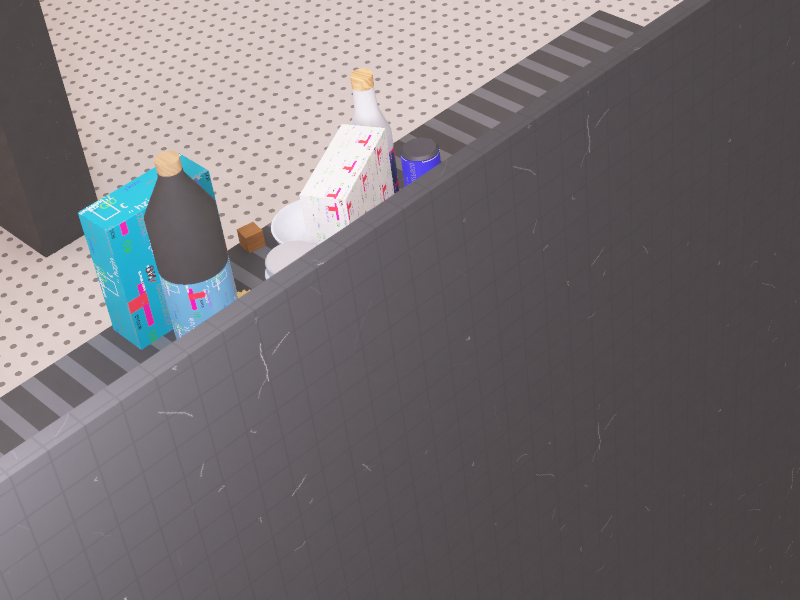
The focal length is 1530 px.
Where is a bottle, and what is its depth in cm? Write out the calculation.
Location: (187, 246)
Opposite edges: (152, 250), (221, 231)
Size in pixels = sqrt((221 - 152)^2 + (250 - 231)^2) = 72 px
Actual size ≈ 8.6 cm
Distance = focal length * actual size / size in pixels = 1530 * 8.6 / 72 = 182.8 cm
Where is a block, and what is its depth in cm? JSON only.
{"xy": [251, 237], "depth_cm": 212.3}
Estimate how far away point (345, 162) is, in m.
1.918
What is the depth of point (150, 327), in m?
1.996
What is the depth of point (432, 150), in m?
2.043
